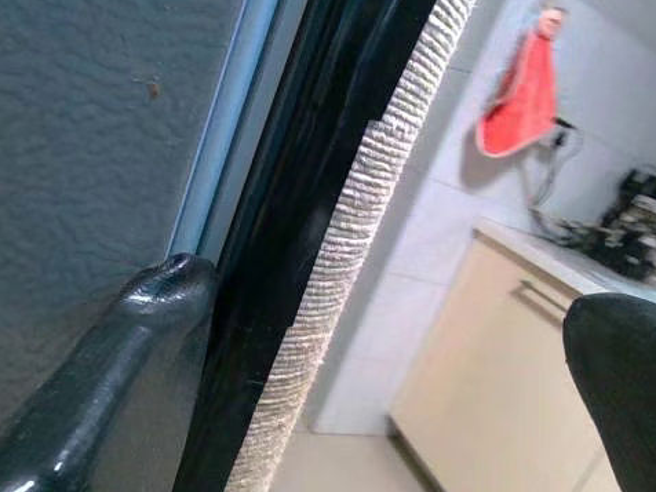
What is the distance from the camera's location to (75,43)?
0.09 meters

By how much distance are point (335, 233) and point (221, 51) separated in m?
0.04

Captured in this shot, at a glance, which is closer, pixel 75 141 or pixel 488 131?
pixel 75 141

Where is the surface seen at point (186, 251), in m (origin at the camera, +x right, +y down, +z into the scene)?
(-0.025, 0.001, 0.100)

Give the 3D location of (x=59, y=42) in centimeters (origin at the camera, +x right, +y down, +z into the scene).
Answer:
(-4.0, -3.1, 8.6)

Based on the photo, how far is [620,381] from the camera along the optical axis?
0.267 ft

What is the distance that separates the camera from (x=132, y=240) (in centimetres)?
9.9

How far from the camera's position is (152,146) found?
95mm

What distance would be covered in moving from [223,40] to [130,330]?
0.165ft

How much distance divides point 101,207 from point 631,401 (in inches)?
3.48

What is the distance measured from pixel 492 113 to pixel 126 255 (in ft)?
3.75

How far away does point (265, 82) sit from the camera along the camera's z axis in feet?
0.32

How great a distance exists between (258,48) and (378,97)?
2.2 centimetres

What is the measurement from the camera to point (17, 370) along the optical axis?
10.1cm

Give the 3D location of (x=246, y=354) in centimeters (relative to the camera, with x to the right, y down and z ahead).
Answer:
(-1.5, 2.1, 10.5)

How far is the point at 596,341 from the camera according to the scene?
90 mm

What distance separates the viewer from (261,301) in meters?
0.10

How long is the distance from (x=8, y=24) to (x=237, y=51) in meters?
0.03

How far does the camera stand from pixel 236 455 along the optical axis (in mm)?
111
